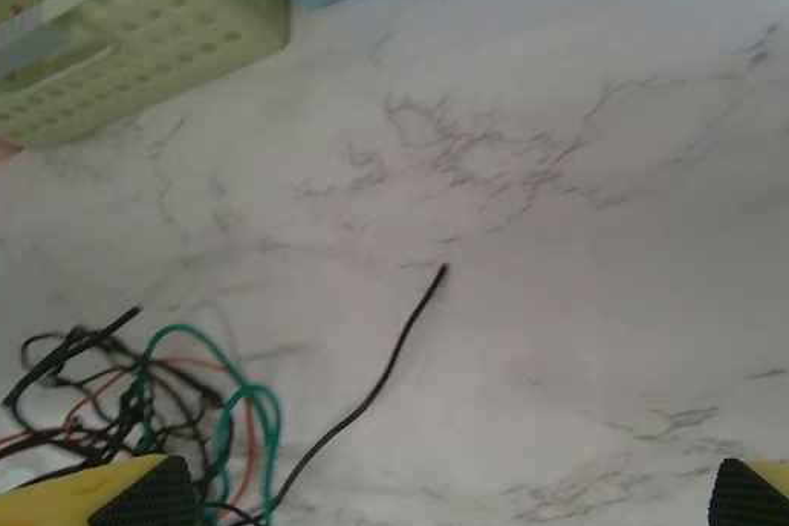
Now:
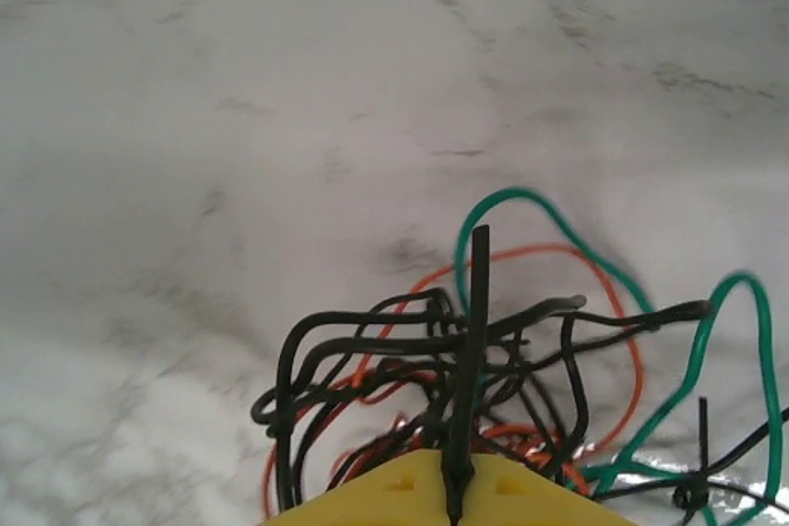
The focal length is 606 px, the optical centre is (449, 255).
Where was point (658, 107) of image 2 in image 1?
[262, 264]
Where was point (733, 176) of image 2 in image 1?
[297, 299]
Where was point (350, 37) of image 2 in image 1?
[121, 246]
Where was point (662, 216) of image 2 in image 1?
[265, 330]
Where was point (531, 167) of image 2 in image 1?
[202, 311]
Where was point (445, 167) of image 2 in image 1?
[160, 319]
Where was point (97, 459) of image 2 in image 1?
out of view
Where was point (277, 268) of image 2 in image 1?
[63, 408]
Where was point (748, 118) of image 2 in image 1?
[302, 263]
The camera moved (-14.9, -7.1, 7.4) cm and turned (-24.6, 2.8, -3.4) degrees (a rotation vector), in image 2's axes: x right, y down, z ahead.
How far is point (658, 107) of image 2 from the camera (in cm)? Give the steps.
In image 1: (262, 264)
Lens distortion: small
Without the rotation = (262, 264) rotated by (24.6, -2.8, 3.4) degrees = (217, -28)
Shift in x = 217 - 658 = -441 px
Pixels from centre = 217 - 449 = -232 px
Depth = (focal length * move right - pixels from centre * move ahead) / shift = (606 * (-14.9) - (-232) * 7.4) / (-441) = (-9029.4 - (-1716.8)) / (-441) = -7312.6 / (-441) = 16.6 cm
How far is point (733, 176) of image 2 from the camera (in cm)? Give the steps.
In image 1: (297, 299)
Lens distortion: small
Without the rotation = (297, 299) rotated by (24.6, -2.8, 3.4) degrees = (259, 17)
Shift in x = 259 - 733 = -474 px
Pixels from centre = 259 - 449 = -190 px
Depth = (focal length * move right - pixels from centre * move ahead) / shift = (606 * (-14.9) - (-190) * 7.4) / (-474) = (-9029.4 - (-1406)) / (-474) = -7623.4 / (-474) = 16.1 cm
